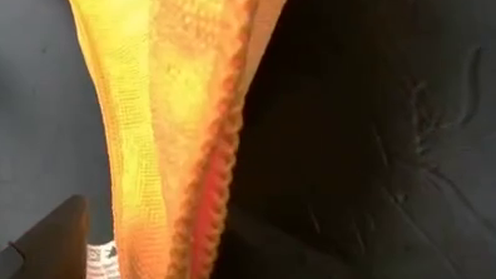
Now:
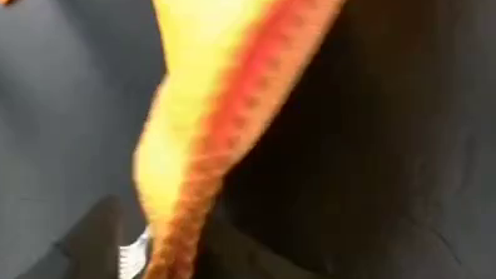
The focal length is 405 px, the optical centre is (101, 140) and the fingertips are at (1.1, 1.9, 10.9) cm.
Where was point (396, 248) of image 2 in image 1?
[392, 193]
